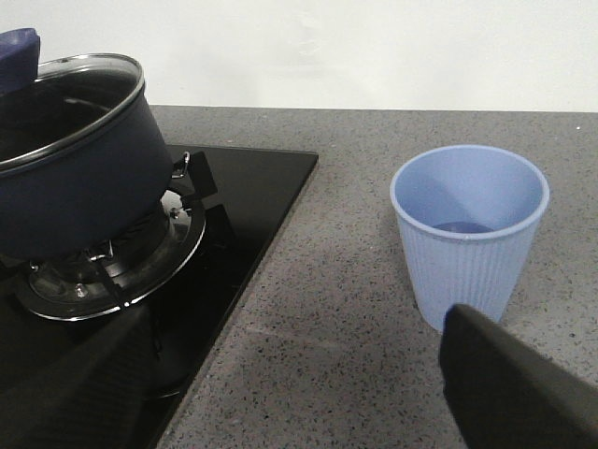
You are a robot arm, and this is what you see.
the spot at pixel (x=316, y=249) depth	0.393 m
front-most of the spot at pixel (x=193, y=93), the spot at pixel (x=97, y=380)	the spot at pixel (x=97, y=380)
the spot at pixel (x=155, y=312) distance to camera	0.366 m
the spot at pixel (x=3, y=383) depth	0.342 m
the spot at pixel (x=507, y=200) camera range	0.279 m
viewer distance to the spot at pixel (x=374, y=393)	0.288 m
